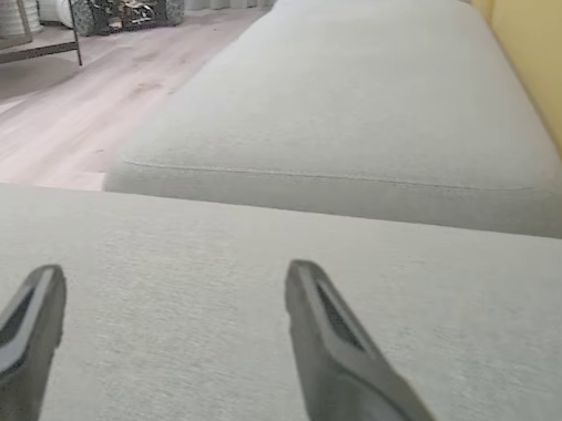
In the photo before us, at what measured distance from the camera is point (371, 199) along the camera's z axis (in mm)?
635

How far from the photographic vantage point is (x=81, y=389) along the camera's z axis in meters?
0.284

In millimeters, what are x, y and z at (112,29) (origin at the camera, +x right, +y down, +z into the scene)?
(-1023, -1114, 3260)

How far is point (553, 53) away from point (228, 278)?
0.698m

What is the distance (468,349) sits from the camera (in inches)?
12.75

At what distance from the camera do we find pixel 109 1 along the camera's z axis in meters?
3.232

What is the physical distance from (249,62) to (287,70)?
97 millimetres

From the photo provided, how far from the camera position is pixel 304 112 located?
74.0cm

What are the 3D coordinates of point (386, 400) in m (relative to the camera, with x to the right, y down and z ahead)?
(0.014, 0.027, 0.079)

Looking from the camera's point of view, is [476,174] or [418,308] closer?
[418,308]

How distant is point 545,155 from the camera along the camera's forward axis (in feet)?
2.257

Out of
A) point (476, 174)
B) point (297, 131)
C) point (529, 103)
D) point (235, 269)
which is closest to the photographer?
point (235, 269)

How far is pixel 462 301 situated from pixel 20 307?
319 mm

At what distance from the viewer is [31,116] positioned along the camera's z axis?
6.210 feet

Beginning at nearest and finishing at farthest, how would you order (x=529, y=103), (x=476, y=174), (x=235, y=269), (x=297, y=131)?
(x=235, y=269) → (x=476, y=174) → (x=297, y=131) → (x=529, y=103)

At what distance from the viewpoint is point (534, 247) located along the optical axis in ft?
1.434

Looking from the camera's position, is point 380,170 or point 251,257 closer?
point 251,257

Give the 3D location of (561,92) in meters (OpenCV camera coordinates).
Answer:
(0.361, -0.154, 0.807)

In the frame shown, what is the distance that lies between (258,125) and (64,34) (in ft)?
9.877

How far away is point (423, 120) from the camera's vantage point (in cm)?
72.4

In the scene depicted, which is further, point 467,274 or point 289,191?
point 289,191

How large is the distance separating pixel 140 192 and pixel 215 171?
10.4 centimetres

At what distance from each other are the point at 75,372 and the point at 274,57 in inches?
30.72
